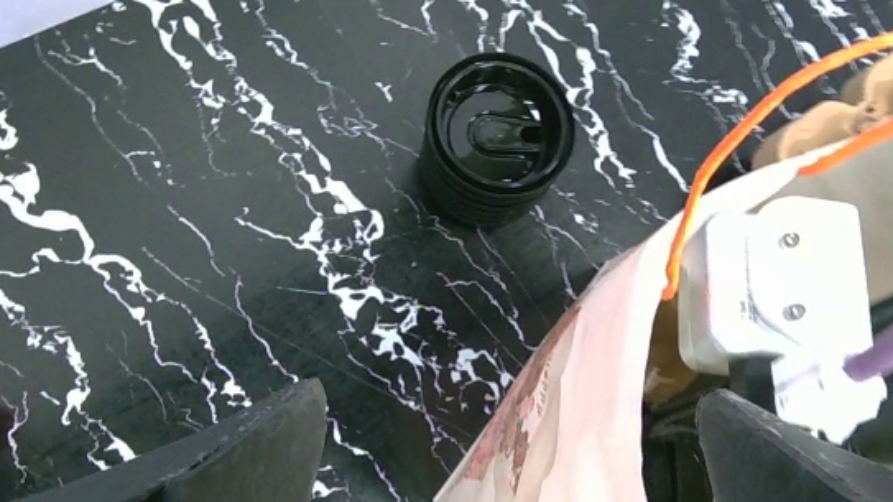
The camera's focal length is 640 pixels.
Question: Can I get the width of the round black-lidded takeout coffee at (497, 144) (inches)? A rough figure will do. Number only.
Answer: 3

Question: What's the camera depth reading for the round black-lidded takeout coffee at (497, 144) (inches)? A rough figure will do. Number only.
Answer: 16

